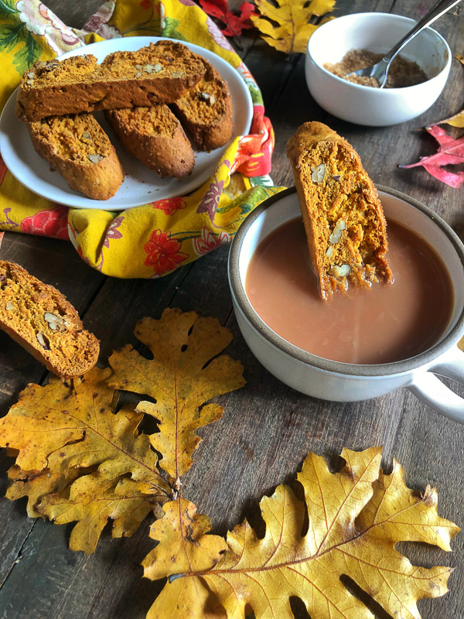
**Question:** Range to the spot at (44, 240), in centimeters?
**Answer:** 49

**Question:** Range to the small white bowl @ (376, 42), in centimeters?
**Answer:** 56

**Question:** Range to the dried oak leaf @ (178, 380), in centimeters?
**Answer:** 43

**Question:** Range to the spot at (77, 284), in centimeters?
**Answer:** 47

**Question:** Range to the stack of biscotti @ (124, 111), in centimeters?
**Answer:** 51

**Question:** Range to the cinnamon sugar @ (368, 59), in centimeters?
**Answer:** 56

